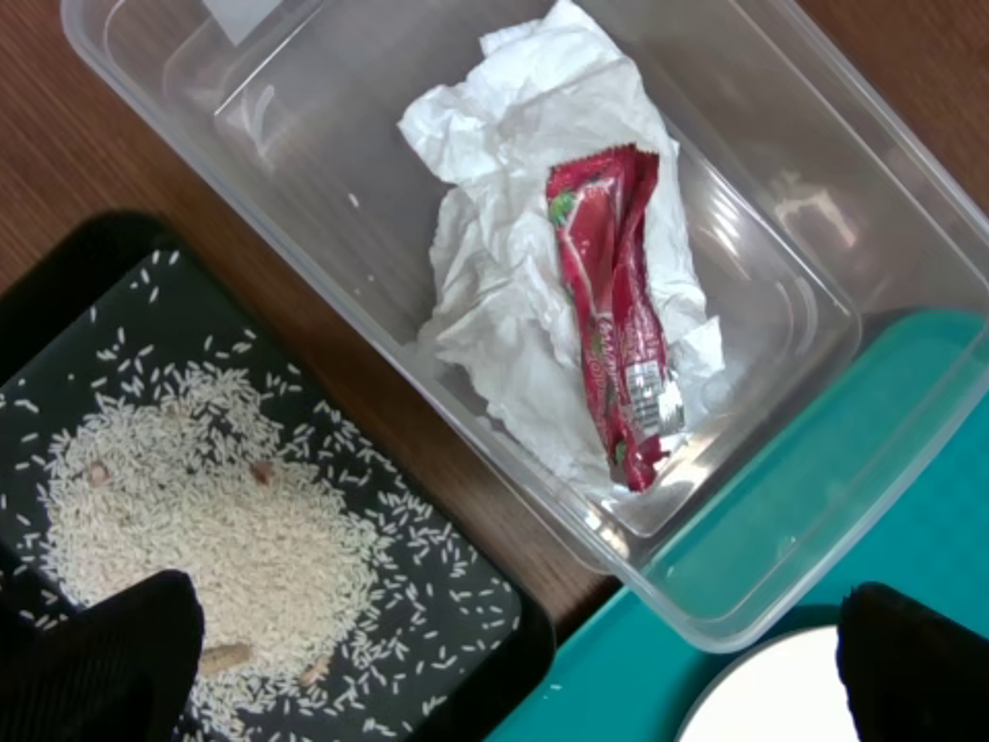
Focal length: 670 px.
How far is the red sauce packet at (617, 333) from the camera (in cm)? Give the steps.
True size ≈ 13.5 cm
Endpoints: (600, 154), (632, 488)
Apparent size = √((632 - 600)² + (488 - 154)²) = 336 px
Distance = focal length · true size / apparent size = 670 · 13.5 / 336 = 26.9 cm
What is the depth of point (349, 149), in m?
0.31
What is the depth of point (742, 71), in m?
0.28
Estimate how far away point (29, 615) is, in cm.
30.0
